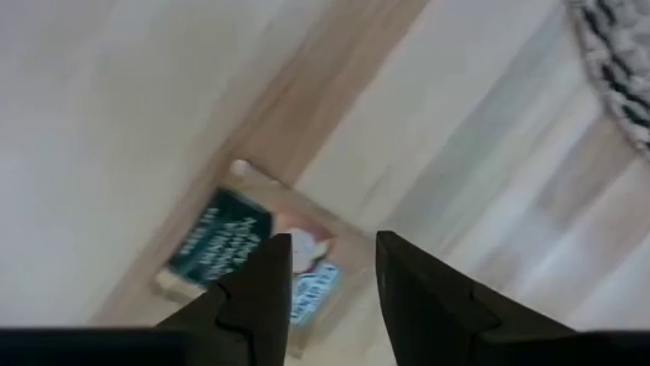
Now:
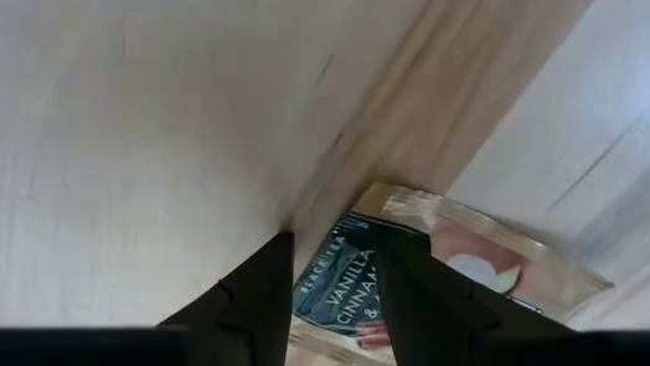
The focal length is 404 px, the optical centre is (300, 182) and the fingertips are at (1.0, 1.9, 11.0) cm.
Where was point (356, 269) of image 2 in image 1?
[224, 238]
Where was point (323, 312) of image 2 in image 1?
[195, 270]
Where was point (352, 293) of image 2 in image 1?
[220, 256]
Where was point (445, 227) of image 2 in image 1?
[283, 207]
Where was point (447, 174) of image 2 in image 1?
[294, 169]
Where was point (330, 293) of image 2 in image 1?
[202, 255]
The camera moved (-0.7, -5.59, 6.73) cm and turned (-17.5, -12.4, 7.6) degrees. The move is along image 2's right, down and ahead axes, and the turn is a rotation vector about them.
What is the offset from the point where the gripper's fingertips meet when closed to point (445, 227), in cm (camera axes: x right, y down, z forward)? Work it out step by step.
Match in image 1: (283, 207)
Lens distortion: small
With the camera's turn undone = (283, 207) rotated by (17.5, 12.4, -7.6) degrees = (367, 77)
Shift in y = 77 - 227 = -150 px
Pixels from centre = 77 - 182 = -105 px
Depth = (focal length * move down - pixels from centre * move ahead) / shift = (404 * (-5.59) - (-105) * 6.73) / (-150) = (-2258.36 - (-706.65)) / (-150) = -1551.71 / (-150) = 10.3 cm
Right of the camera = (x - centre x) * depth / focal length = (445 - 300) * 10.3 / 404 = 3.7 cm
Down from the camera = (y - centre y) * depth / focal length = (227 - 182) * 10.3 / 404 = 1.1 cm
From the fingertips = (right, down, depth) - fingertips = (3.7, 1.1, 10.3) - (1.0, 1.9, 11.0) = (2.7, -0.8, -0.7) cm
Between the fingers? maybe
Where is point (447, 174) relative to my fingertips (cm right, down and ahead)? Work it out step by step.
Match in image 1: (294, 169)
Lens distortion: small
With the camera's turn undone = (294, 169) rotated by (17.5, 12.4, -7.6) degrees = (375, 33)
Shift in y = 33 - 174 = -141 px
Pixels from centre = 33 - 182 = -149 px
Depth = (focal length * move down - pixels from centre * move ahead) / shift = (404 * (-5.59) - (-149) * 6.73) / (-141) = (-2258.36 - (-1002.77)) / (-141) = -1255.59 / (-141) = 8.9 cm
Right of the camera = (x - centre x) * depth / focal length = (447 - 300) * 8.9 / 404 = 3.2 cm
Down from the camera = (y - centre y) * depth / focal length = (174 - 182) * 8.9 / 404 = -0.2 cm
From the fingertips = (right, down, depth) - fingertips = (3.2, -0.2, 8.9) - (1.0, 1.9, 11.0) = (2.2, -2.1, -2.1) cm
Between the fingers? no
